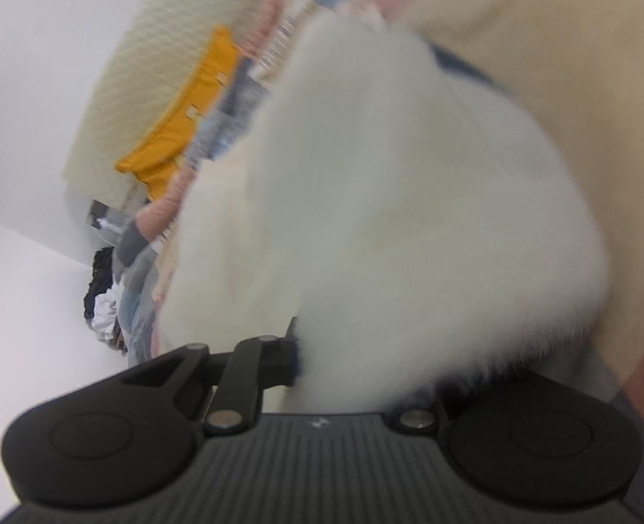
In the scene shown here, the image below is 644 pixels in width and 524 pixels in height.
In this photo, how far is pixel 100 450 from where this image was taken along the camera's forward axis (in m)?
0.04

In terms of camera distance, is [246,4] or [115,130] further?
[115,130]

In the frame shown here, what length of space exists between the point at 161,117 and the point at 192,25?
15.23 inches

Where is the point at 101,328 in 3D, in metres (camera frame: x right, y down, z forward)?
(-1.012, 0.317, 1.236)

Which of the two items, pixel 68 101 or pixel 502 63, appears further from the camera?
pixel 68 101

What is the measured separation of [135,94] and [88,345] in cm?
113.3

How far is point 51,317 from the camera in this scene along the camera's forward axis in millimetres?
1149

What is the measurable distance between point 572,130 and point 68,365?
5.442 feet

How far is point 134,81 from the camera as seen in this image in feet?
3.25

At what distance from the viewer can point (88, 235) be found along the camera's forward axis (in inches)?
56.94

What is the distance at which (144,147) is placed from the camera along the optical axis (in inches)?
41.86

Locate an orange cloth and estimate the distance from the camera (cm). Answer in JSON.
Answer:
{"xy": [184, 117], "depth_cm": 100.7}

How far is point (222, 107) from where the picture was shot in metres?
0.80

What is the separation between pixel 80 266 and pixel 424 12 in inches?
76.91

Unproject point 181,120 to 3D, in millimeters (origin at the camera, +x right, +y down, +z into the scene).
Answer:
(-502, -498, 1011)

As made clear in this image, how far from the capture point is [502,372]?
0.227 ft

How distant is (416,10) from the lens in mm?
345

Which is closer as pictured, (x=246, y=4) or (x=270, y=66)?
(x=270, y=66)
